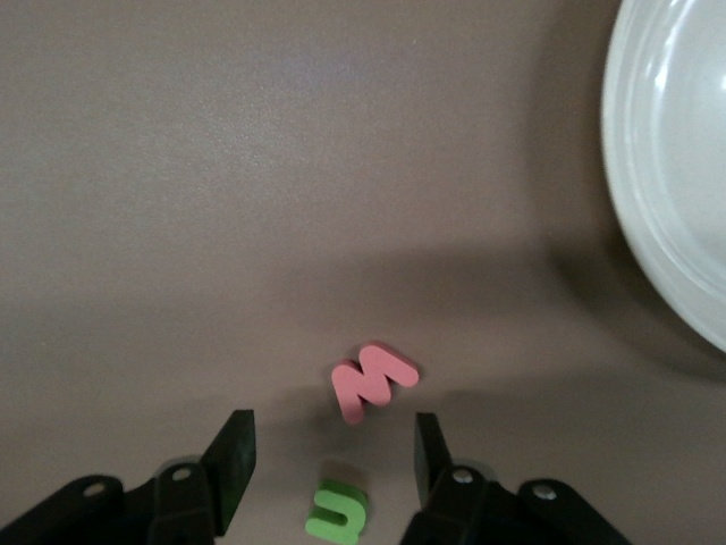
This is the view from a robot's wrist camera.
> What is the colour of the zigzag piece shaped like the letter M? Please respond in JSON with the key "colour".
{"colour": "pink"}
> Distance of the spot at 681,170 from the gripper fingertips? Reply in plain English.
Distance from the fingertips to the spot at 681,170: 15.8 centimetres.
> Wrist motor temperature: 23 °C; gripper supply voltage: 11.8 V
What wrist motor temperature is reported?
23 °C
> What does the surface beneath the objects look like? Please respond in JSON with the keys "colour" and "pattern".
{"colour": "greyish brown", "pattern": "plain"}
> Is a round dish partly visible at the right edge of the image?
Yes, part of a round dish is visible at the right edge.
